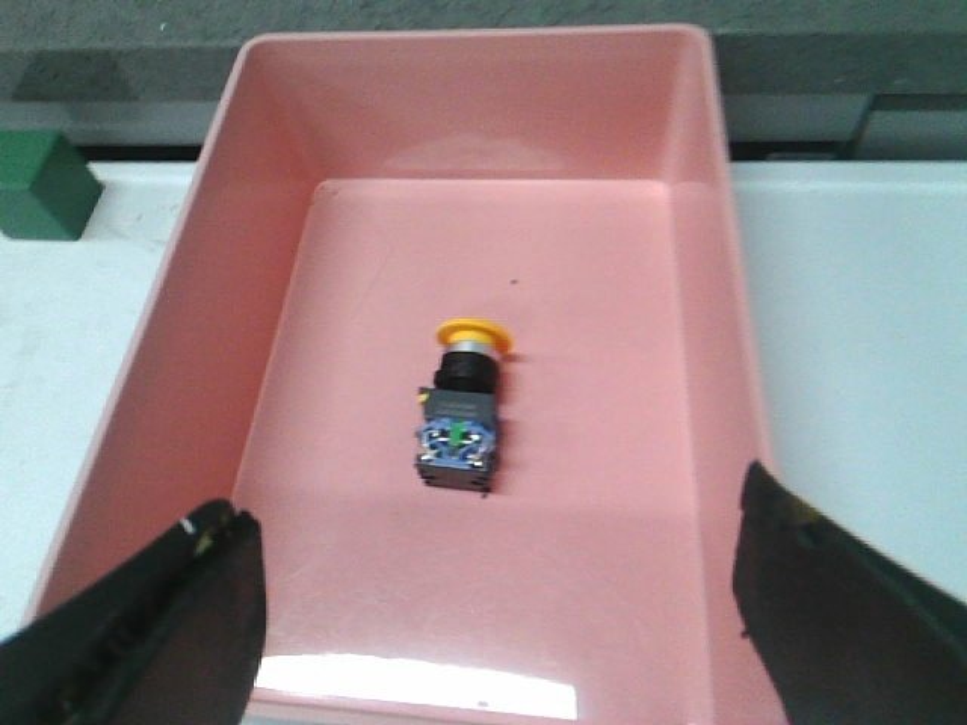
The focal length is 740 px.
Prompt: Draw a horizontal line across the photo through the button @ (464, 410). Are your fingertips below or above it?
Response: below

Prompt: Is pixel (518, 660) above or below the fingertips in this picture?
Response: below

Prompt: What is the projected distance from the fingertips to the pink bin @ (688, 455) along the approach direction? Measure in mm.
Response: 215

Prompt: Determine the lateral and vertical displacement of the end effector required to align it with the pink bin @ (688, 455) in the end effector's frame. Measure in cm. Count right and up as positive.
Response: (9.5, -10.2)

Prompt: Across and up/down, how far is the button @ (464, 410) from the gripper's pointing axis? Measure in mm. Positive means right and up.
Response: (-11, -76)

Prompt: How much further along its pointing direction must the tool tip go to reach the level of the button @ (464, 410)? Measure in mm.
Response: 209

